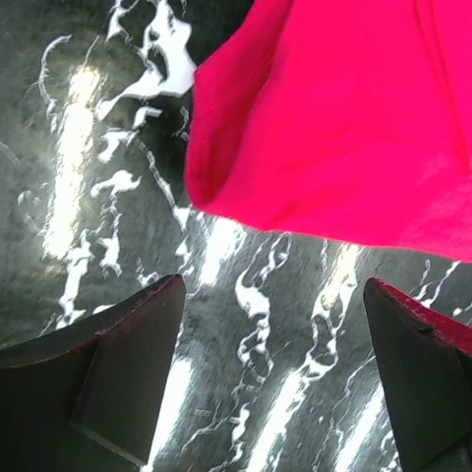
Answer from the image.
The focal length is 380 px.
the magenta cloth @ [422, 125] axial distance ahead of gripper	103 mm
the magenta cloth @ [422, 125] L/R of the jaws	Right
